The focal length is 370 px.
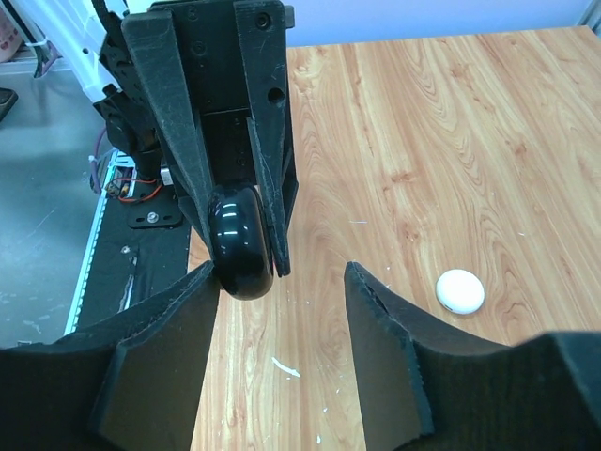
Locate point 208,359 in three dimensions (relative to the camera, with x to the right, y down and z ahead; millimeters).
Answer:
(-92, 142, 379)

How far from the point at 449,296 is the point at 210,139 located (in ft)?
1.012

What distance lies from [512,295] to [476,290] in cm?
5.3

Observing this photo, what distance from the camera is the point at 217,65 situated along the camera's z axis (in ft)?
0.586

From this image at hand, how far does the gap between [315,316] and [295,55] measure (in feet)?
1.566

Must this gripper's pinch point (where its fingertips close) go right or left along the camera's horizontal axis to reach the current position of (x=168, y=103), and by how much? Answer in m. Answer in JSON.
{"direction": "left", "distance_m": 0.051}

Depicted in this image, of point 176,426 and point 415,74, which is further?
point 415,74

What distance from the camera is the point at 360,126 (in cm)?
55.4

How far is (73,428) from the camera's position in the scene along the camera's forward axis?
0.188 ft

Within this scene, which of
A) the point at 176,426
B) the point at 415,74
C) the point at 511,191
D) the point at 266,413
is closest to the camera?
the point at 176,426

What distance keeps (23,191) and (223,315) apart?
13.72 inches

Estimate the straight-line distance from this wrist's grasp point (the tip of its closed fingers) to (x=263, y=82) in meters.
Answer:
0.086

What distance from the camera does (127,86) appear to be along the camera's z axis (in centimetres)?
32.8

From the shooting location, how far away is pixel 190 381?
0.109m

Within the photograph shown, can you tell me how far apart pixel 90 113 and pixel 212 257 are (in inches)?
22.68

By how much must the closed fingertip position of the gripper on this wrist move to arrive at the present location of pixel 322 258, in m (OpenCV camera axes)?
(0.036, 0.023, 0.288)

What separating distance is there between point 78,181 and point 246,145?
1.356ft

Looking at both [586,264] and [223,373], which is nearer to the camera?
[223,373]

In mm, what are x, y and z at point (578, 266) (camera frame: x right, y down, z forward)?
(328, 50, 421)

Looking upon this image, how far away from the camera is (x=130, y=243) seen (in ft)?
1.482

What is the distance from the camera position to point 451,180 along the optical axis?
49.3 cm

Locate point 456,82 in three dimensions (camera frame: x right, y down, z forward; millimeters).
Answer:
(265, -234, 603)

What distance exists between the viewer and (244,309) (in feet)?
1.333

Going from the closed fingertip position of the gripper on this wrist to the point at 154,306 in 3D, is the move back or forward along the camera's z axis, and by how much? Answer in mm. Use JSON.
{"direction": "back", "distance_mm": 53}

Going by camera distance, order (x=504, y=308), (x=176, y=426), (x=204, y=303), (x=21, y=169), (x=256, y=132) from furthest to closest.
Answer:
(x=21, y=169), (x=504, y=308), (x=256, y=132), (x=204, y=303), (x=176, y=426)

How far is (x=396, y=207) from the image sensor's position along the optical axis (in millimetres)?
473

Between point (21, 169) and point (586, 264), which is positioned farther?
point (21, 169)
